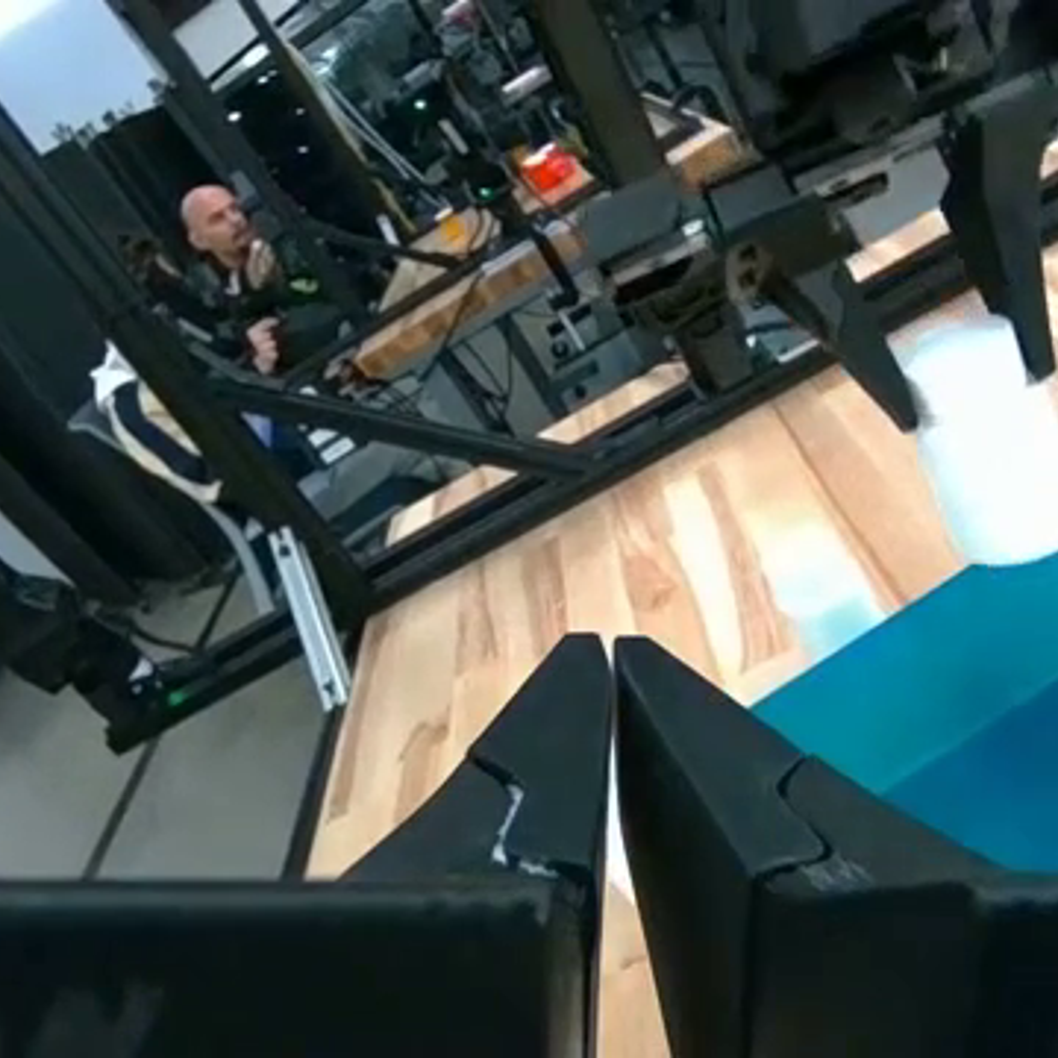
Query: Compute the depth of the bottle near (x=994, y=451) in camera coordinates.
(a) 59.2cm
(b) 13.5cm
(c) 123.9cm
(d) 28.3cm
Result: (d)
